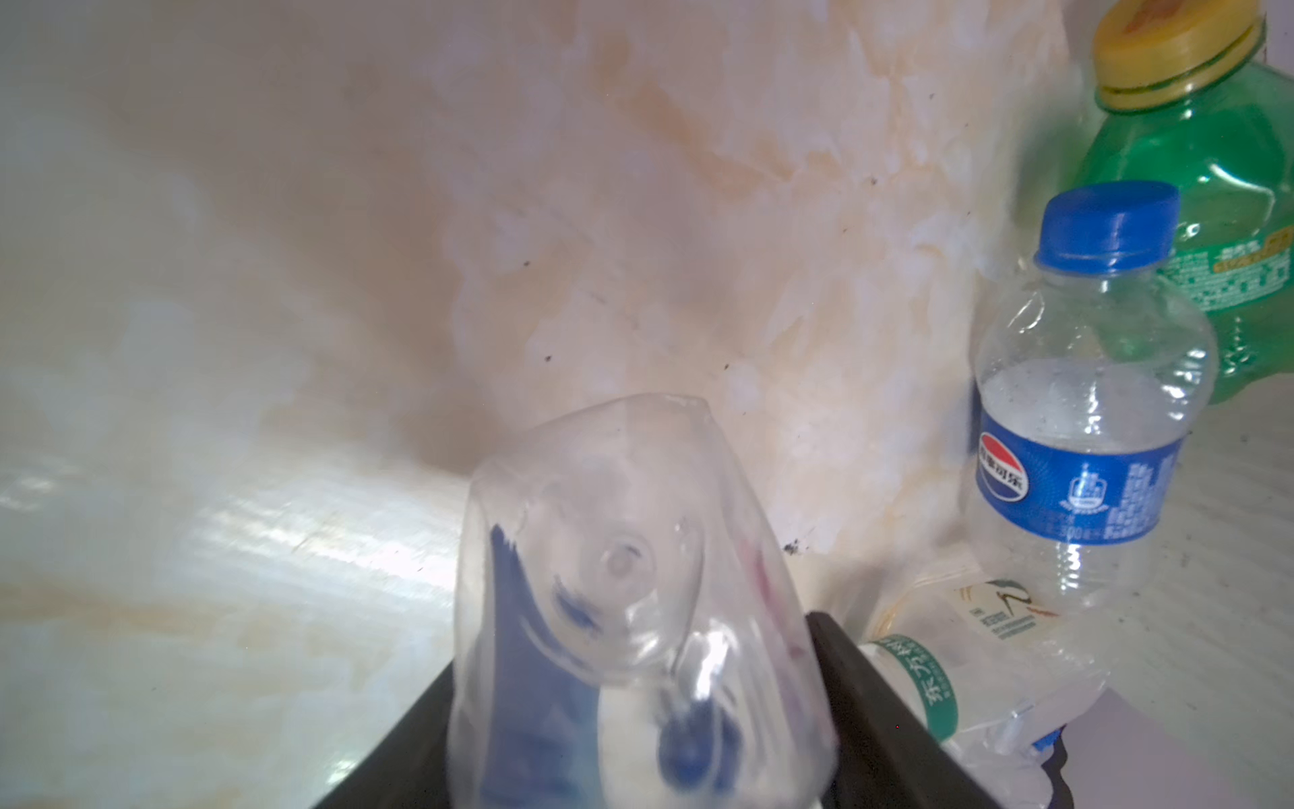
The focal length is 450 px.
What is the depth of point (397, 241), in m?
0.090
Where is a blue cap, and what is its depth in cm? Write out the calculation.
Location: (1112, 223)
Opposite edges: (1107, 183), (1107, 274)
Apparent size = 274 - 183 = 91 px
Physical size ~ 2.7 cm
Distance = focal length * physical size / apparent size = 450 * 2.7 / 91 = 13.4 cm
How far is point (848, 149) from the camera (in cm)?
12.8
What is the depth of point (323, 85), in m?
0.078
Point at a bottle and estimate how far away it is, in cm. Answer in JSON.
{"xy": [1098, 352], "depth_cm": 14.0}
